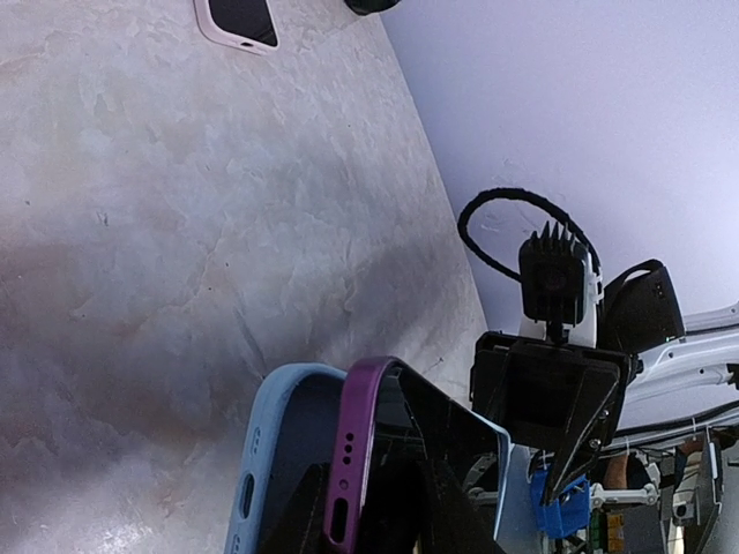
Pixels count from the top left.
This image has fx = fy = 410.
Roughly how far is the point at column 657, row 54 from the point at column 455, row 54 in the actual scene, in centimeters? The distance of the point at column 657, row 54 from the point at column 455, row 54 is about 35.4 centimeters.
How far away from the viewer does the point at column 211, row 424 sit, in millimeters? From where the picture was taken, the point at column 211, row 424 is about 172 millimeters away.
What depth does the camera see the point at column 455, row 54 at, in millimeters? The point at column 455, row 54 is at a depth of 625 millimeters.
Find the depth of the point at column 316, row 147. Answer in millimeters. The camera is separated from the point at column 316, row 147 by 316 millimeters.
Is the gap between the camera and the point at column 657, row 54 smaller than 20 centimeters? nope
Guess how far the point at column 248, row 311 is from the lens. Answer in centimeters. The z-distance from the camera to the point at column 248, row 311 is 21.3 centimeters.
